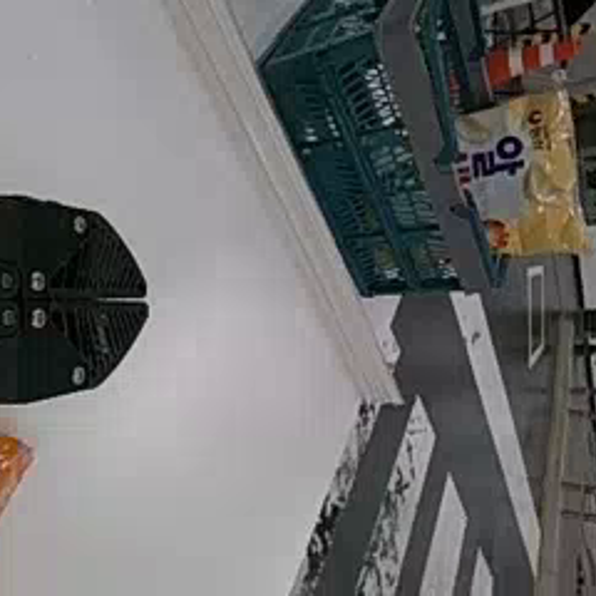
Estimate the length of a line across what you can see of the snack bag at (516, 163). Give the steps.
Real size ≈ 16.5 cm
Opposite edges: (508, 104), (530, 254)
Size in the image = √((530 - 508)² + (254 - 104)²) = 152 px
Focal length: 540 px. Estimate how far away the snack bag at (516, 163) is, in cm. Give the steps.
Distance from the camera = focal length · real size / size in the image = 540 · 16.5 / 152 = 58.6 cm
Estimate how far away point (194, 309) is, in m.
0.408
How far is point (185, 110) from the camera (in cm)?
40.7
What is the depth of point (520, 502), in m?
5.097
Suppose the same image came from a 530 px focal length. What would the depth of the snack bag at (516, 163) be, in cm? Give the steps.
Distance from the camera = focal length · real size / size in the image = 530 · 16.5 / 152 = 57.5 cm
